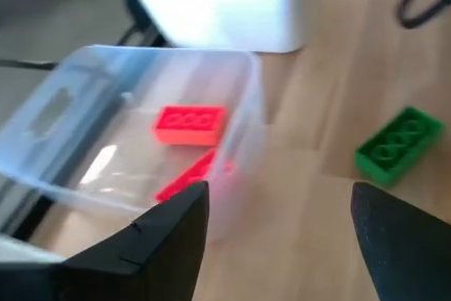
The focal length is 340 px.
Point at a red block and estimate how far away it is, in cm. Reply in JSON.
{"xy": [189, 125], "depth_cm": 30.6}
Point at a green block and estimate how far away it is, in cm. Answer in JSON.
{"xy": [389, 153], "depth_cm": 25.0}
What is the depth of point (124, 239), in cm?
6.7
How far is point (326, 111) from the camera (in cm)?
31.3
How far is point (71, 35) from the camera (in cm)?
245.5
